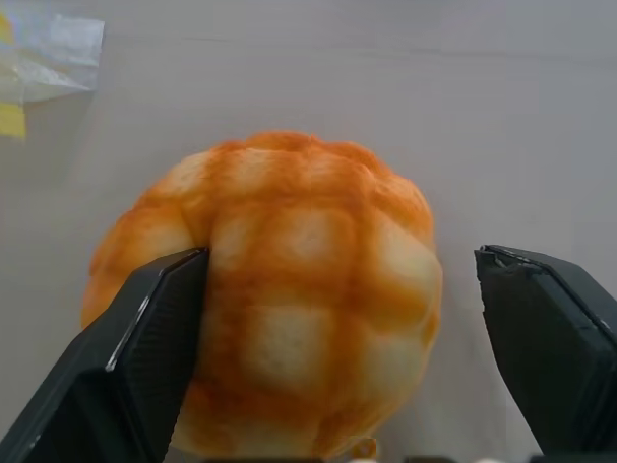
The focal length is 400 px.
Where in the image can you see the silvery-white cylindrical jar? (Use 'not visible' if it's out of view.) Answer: not visible
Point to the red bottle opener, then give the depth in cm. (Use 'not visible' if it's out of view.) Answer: not visible
